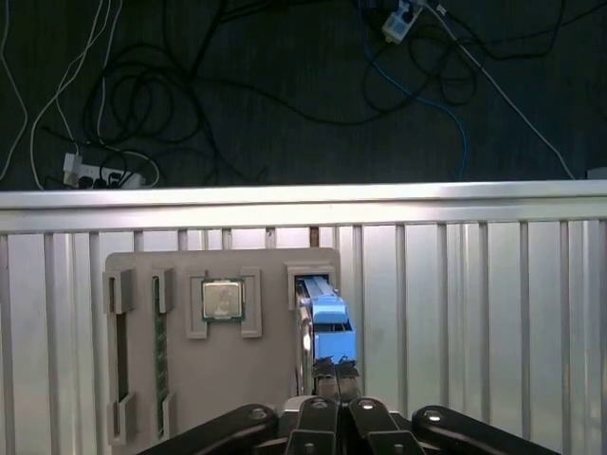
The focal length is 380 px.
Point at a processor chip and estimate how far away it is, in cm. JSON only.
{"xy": [222, 294], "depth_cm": 32.0}
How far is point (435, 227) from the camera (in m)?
0.347
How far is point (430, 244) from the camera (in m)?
0.347
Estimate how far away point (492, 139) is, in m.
1.187
